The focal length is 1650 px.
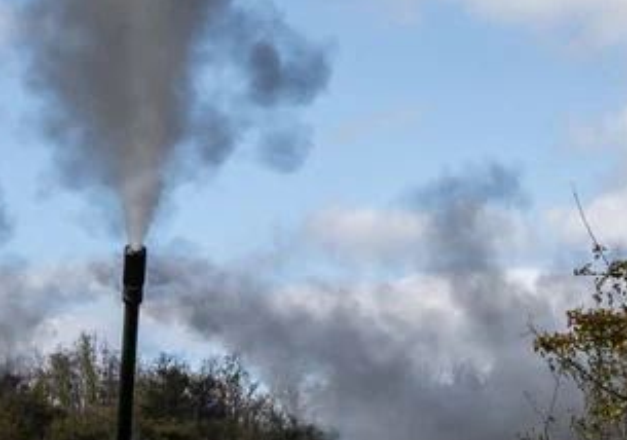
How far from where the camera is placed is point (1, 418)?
67.3 meters

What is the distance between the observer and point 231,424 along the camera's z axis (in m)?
77.3

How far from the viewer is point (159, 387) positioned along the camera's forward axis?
7635cm

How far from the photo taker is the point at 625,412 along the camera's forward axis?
13448 millimetres

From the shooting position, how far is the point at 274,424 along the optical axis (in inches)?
3075

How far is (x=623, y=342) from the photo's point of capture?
12.6 meters
